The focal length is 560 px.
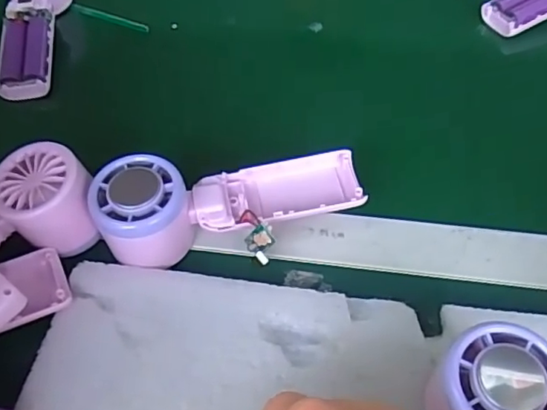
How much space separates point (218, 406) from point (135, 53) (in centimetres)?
45.0

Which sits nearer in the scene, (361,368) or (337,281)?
(361,368)

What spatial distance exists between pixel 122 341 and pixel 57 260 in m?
0.071

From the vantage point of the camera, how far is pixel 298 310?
330 millimetres

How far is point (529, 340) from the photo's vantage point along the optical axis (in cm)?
25.9

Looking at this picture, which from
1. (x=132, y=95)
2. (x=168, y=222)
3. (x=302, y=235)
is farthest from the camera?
(x=132, y=95)

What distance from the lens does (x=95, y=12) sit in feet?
1.768

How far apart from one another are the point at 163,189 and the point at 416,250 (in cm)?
16.6

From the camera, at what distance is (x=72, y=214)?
33.8 cm

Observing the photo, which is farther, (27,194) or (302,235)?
(302,235)

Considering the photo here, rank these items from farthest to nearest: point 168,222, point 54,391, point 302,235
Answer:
point 302,235
point 168,222
point 54,391

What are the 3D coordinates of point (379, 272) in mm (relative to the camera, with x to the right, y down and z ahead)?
(67, 43, 357)

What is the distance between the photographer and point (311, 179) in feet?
1.226

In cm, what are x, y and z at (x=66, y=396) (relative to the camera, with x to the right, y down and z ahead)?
(-11.0, 10.2, 30.0)

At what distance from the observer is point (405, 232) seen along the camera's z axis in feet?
1.229

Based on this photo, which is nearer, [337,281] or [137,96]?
[337,281]

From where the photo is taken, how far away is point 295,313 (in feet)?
1.077

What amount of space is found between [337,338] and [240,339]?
0.055m

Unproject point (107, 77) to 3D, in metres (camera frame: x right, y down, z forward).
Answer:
(-0.183, -0.140, 0.619)

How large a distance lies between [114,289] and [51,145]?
9.6 centimetres

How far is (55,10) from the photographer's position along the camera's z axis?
50.8cm

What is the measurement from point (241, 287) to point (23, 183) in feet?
0.472

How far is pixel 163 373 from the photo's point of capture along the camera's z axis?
0.308m
